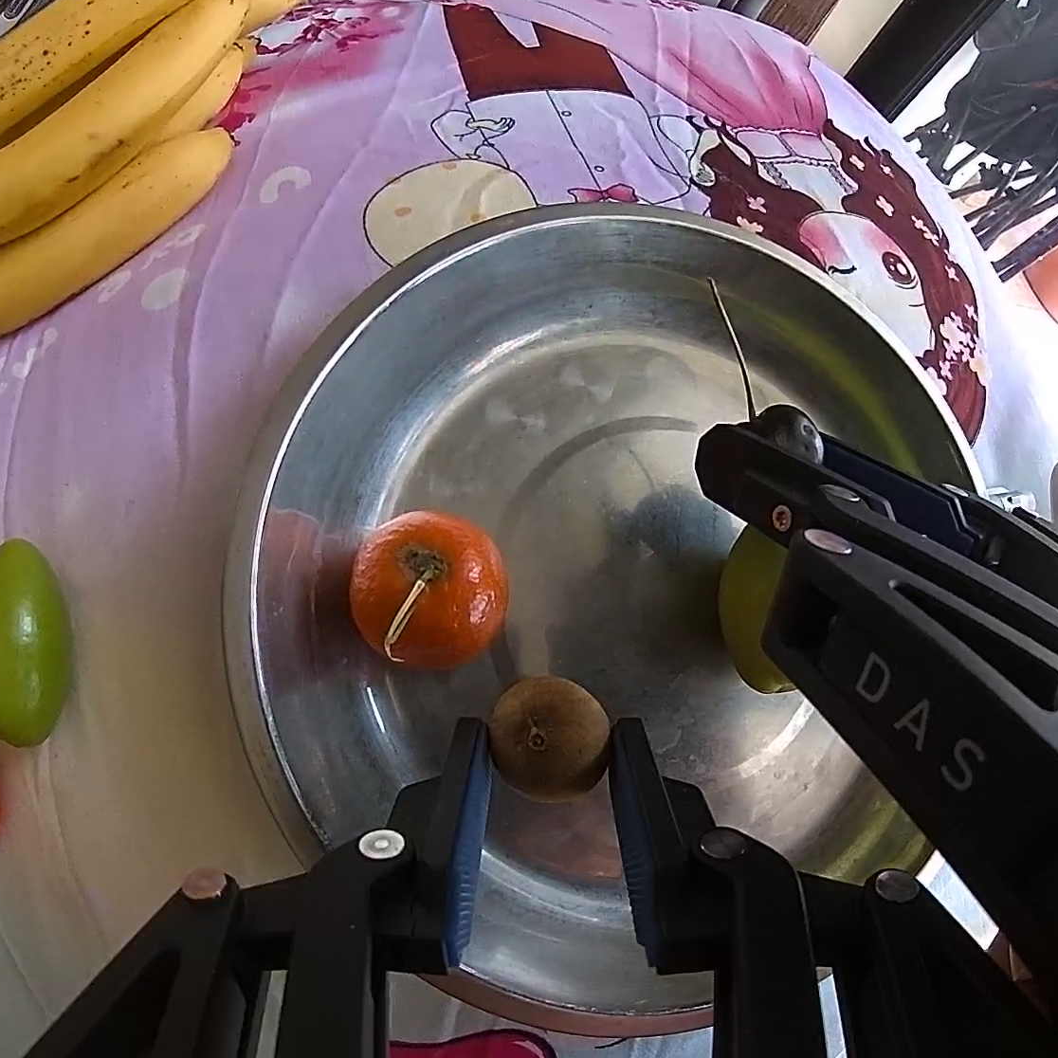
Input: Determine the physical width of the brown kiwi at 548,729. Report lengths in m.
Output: It measures about 0.024 m.
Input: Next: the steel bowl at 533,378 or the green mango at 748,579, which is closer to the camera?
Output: Pretty sure it's the green mango.
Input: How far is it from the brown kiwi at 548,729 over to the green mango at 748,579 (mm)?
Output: 67 mm
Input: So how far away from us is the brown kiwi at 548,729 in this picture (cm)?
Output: That's 11.2 cm.
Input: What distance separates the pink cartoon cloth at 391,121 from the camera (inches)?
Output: Roughly 6.9 in.
